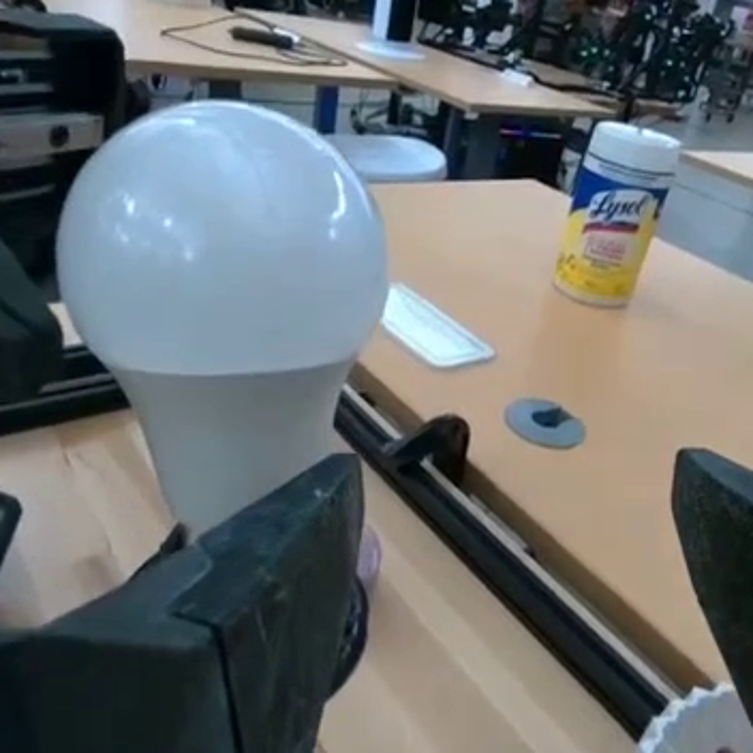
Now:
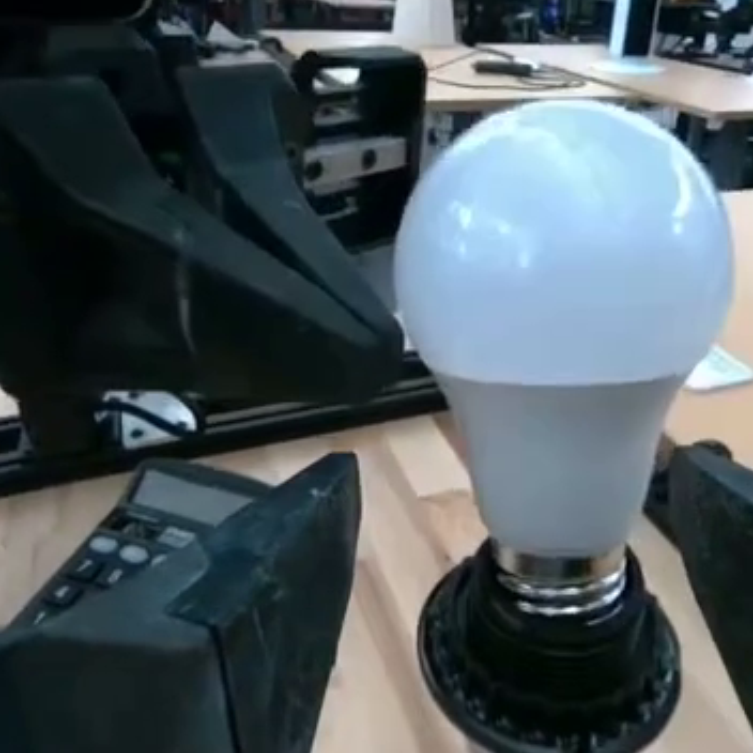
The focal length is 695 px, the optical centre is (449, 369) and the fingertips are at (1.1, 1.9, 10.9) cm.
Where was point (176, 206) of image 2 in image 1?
out of view
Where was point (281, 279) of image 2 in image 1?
out of view
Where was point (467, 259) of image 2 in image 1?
[131, 251]
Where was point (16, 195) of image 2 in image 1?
out of view
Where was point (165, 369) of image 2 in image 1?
out of view
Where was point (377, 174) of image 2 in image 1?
[70, 152]
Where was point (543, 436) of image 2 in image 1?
[216, 423]
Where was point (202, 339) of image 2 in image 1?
out of view
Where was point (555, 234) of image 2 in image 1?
[219, 229]
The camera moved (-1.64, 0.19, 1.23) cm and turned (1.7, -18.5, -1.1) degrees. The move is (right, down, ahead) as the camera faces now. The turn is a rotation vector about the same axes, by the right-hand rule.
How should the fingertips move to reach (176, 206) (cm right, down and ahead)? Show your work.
Same point in image 1: out of view, so can't triangulate
Depth ≈ 11.9 cm
Right of the camera = (x - centre x) × depth / focal length = (176 - 449) × 11.9 / 695 = -4.7 cm
Down from the camera = (y - centre y) × depth / focal length = (206 - 369) × 11.9 / 695 = -2.8 cm
From the fingertips = (right, down, depth) - fingertips = (-4.7, -2.8, 11.9) - (1.1, 1.9, 10.9) = (-5.8, -4.7, 1.0) cm
If I closed now, would that point be between the fingertips? no
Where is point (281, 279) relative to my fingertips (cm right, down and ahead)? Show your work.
Same point in image 1: out of view, so can't triangulate
Depth ≈ 11.4 cm
Right of the camera = (x - centre x) × depth / focal length = (281 - 449) × 11.4 / 695 = -2.8 cm
Down from the camera = (y - centre y) × depth / focal length = (279 - 369) × 11.4 / 695 = -1.5 cm
From the fingertips = (right, down, depth) - fingertips = (-2.8, -1.5, 11.4) - (1.1, 1.9, 10.9) = (-3.9, -3.4, 0.5) cm
If I closed now, would that point be between the fingertips? no
